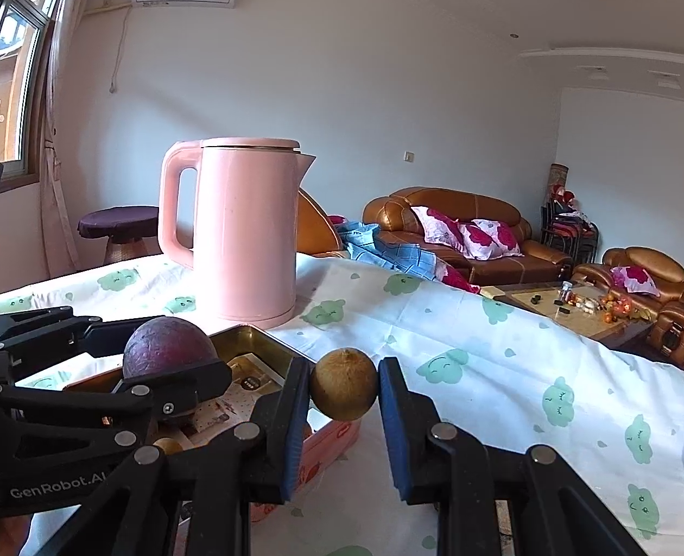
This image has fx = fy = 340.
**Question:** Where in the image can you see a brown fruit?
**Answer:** (344, 390)

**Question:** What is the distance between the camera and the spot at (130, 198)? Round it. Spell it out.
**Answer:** two hundred two centimetres

